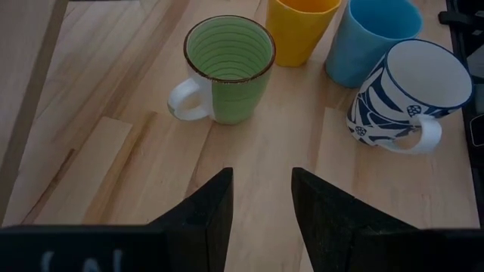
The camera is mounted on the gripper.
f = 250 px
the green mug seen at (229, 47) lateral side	Left.
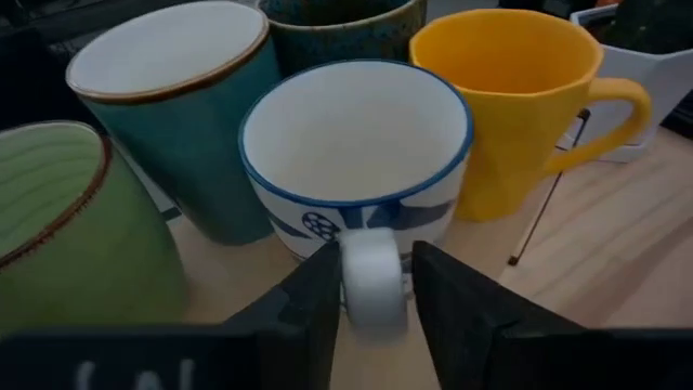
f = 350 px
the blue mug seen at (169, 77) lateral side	Left.
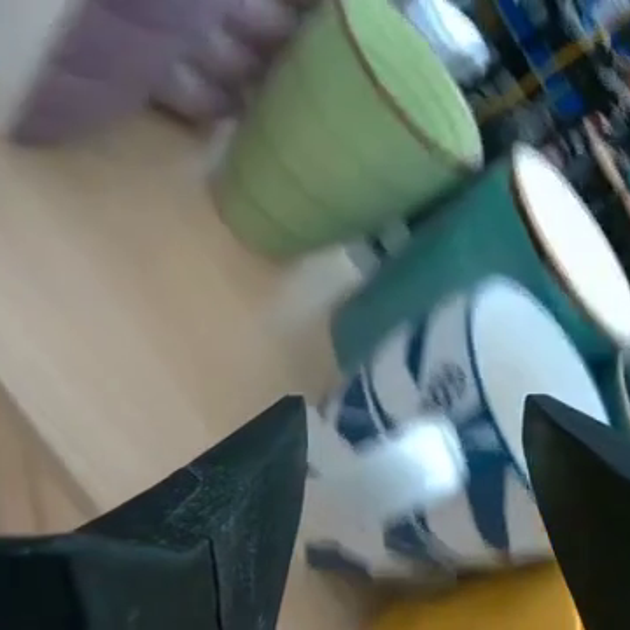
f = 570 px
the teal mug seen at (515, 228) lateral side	Right.
